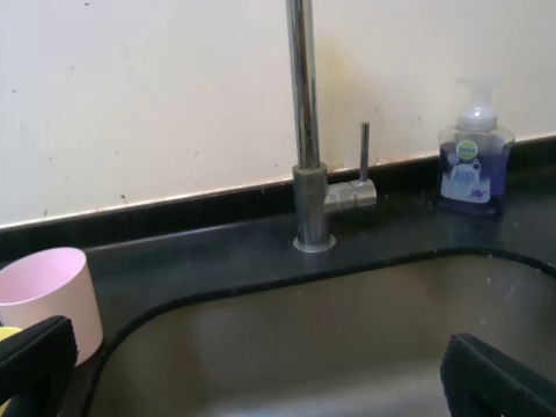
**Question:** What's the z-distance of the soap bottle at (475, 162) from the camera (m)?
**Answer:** approximately 0.474 m

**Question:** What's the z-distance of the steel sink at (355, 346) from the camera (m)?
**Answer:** approximately 0.456 m

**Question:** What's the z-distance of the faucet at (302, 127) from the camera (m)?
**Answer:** approximately 0.399 m

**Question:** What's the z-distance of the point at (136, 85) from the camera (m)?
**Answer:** approximately 0.446 m

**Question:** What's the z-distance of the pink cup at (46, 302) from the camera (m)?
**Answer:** approximately 0.277 m

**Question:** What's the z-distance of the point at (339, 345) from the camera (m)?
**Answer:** approximately 0.451 m

